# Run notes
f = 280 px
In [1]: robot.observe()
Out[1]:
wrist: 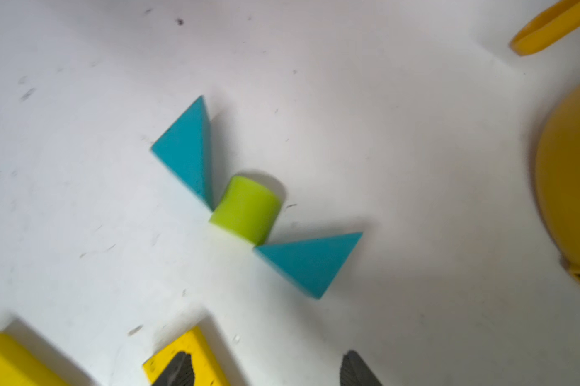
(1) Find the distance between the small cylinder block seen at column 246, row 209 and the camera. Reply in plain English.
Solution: It's 15.4 cm away.
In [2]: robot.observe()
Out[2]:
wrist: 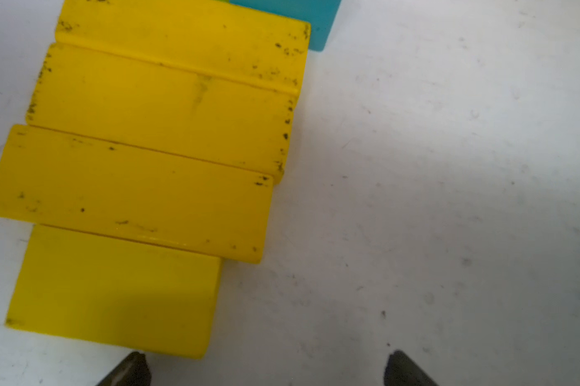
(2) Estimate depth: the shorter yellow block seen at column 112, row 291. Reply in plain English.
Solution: About 8.7 cm.
